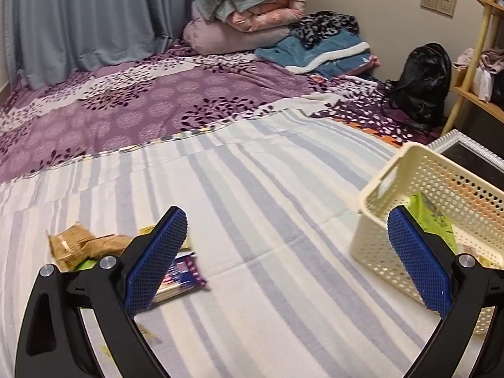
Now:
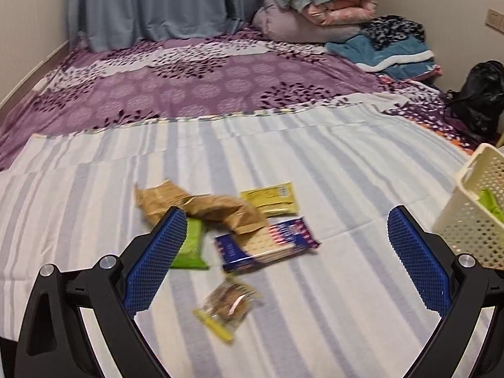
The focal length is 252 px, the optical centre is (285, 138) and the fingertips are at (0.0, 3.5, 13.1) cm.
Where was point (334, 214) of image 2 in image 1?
[231, 245]
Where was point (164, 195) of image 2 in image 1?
[67, 240]
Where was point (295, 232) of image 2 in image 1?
[183, 270]
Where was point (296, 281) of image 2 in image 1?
[190, 319]
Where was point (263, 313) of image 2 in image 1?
[161, 350]
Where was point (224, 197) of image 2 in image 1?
[113, 239]
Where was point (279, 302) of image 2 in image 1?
[175, 340]
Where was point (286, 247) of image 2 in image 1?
[173, 286]
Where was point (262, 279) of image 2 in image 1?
[158, 317]
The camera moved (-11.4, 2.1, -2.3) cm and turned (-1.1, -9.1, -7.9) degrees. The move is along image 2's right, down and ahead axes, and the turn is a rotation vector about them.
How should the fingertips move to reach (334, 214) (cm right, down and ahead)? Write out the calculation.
In image 1: (231, 245)
Lens distortion: too large to triangulate
Estimated depth ≈ 35.4 cm
Right of the camera ≈ 7.3 cm
Down from the camera ≈ 11.1 cm
Offset = (right, down, depth) − fingertips = (7.3, 11.1, 35.4) − (0.0, 3.5, 13.1) = (7.3, 7.6, 22.3) cm
Is that point where the fingertips would close? no
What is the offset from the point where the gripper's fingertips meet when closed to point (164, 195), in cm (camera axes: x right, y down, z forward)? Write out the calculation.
In image 1: (67, 240)
Lens distortion: too large to triangulate
Estimated depth ≈ 28.7 cm
Right of the camera ≈ -15.3 cm
Down from the camera ≈ 7.1 cm
Offset = (right, down, depth) − fingertips = (-15.3, 7.1, 28.7) − (0.0, 3.5, 13.1) = (-15.3, 3.6, 15.6) cm
Is that point where the fingertips would close? no
